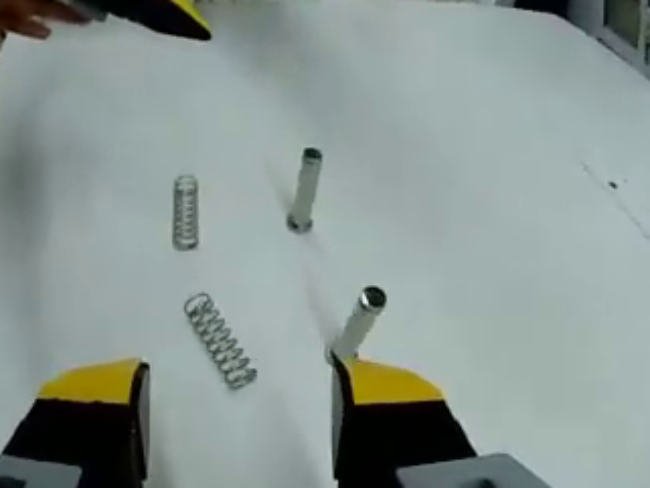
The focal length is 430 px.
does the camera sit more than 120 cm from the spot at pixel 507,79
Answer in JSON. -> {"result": false}
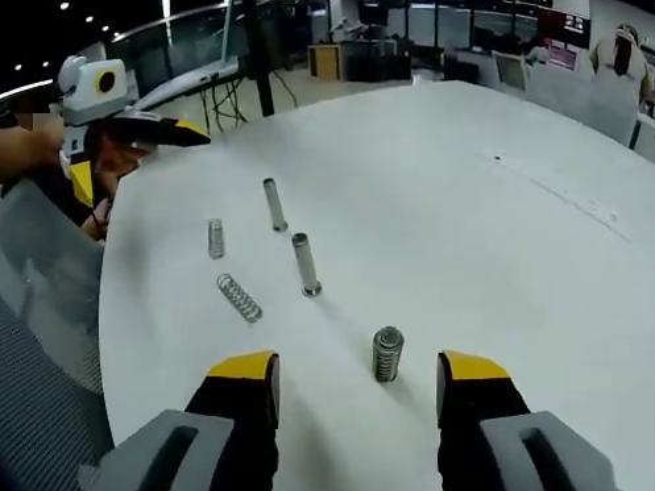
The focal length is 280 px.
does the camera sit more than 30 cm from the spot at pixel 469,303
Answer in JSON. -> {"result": false}
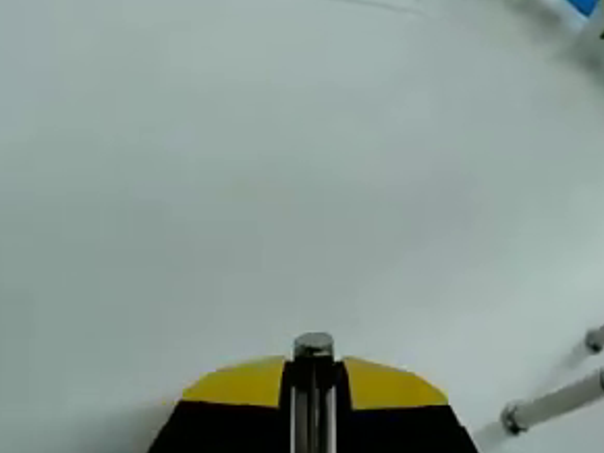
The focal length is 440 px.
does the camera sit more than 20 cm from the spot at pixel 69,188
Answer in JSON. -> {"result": false}
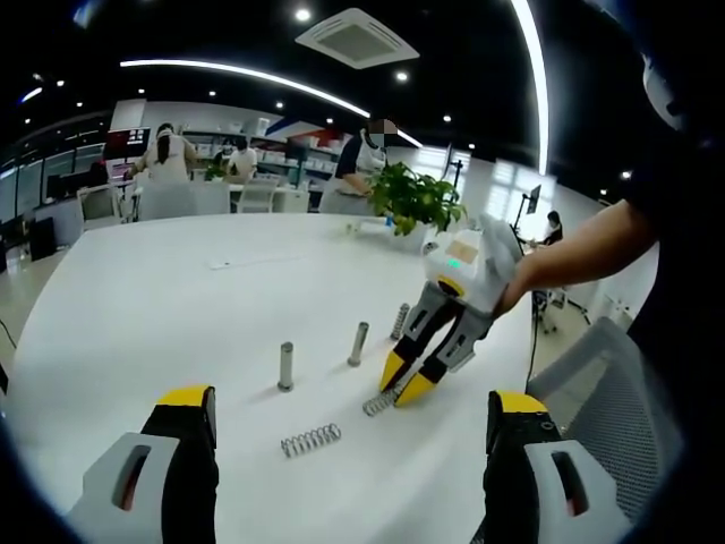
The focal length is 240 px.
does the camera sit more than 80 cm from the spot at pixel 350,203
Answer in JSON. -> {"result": true}
